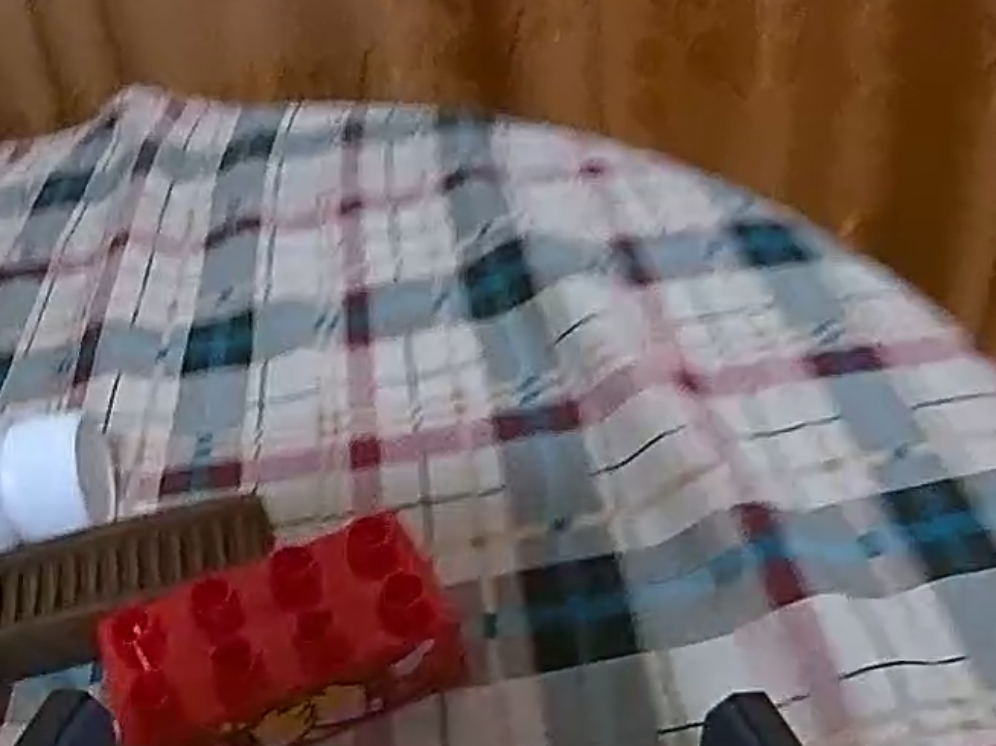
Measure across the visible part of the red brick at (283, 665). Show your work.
Real size: about 3.4 cm
Edges: (244, 566), (312, 737)
Size in pixels = sqrt((312 - 244)^2 + (737 - 566)^2) = 184 px
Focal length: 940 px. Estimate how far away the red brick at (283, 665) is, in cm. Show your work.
Distance from the camera = focal length * real size / size in pixels = 940 * 3.4 / 184 = 17.4 cm
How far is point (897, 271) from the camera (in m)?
0.667
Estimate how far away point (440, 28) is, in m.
0.490
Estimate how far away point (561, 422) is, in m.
0.213
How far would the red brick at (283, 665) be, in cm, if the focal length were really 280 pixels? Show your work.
Distance from the camera = focal length * real size / size in pixels = 280 * 3.4 / 184 = 5.2 cm
